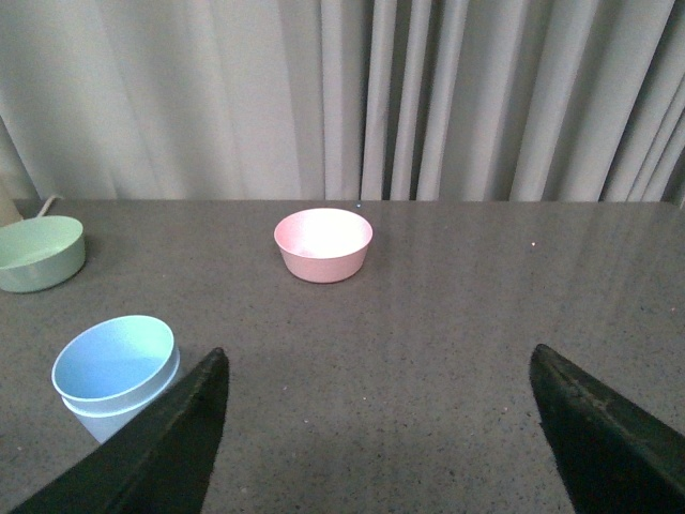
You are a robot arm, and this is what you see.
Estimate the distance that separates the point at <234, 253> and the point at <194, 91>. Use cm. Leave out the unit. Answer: 26.2
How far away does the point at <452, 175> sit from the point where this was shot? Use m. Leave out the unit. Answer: 0.701
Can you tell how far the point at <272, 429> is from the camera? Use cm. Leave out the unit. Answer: 34.4
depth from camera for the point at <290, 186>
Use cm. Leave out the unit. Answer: 70.7
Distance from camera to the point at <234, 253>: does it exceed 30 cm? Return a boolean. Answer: True
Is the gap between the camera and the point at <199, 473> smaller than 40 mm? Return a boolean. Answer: False
